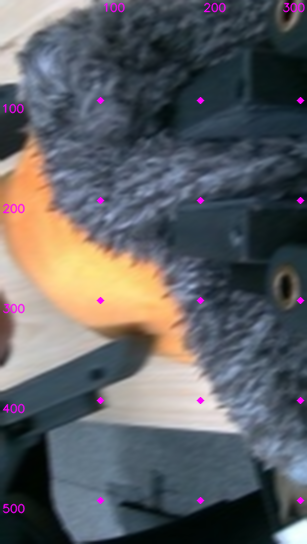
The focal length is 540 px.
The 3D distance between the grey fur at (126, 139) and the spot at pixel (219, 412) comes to 0.222m.
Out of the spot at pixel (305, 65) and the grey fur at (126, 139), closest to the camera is the spot at pixel (305, 65).
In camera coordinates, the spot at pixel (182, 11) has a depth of 0.091m.
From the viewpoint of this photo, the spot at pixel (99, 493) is 1.600m away.
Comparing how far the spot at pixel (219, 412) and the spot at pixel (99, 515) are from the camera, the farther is the spot at pixel (99, 515).
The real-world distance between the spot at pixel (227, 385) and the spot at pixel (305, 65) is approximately 0.054m.
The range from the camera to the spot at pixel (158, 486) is 1.410m.
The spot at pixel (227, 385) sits 0.095m from the camera.
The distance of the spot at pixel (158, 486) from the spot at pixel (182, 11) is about 1.446m.
